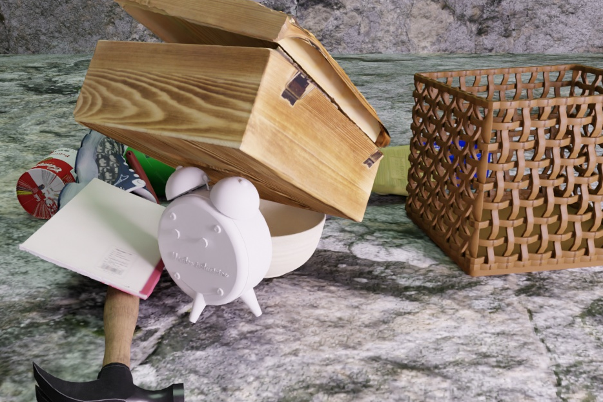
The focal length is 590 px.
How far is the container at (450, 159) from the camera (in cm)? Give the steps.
Endpoints: (421, 141), (474, 191)
True span ≈ 12.7 cm
Apparent span = √((474 - 421)² + (191 - 141)²) = 73 px
Distance = focal length × true span / apparent span = 590 × 12.7 / 73 = 102.6 cm
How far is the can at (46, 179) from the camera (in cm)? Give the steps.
Endpoints: (73, 149), (33, 216)
True span ≈ 13.1 cm
Apparent span = √((73 - 33)² + (216 - 149)²) = 78 px
Distance = focal length × true span / apparent span = 590 × 13.1 / 78 = 99.1 cm
